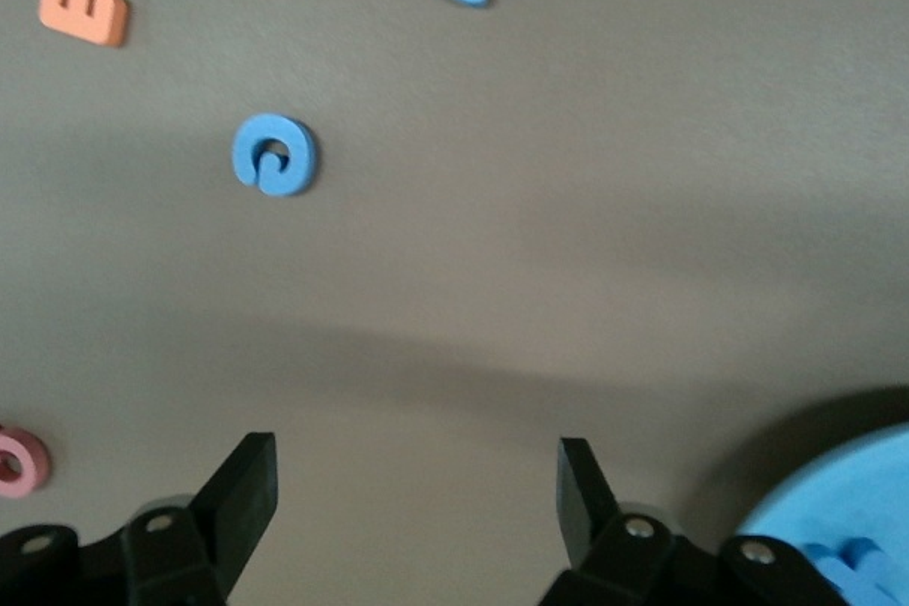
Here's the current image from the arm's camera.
In this image, how far are the gripper's fingertips from the pink-red ringed letter?
Answer:
0.242 metres
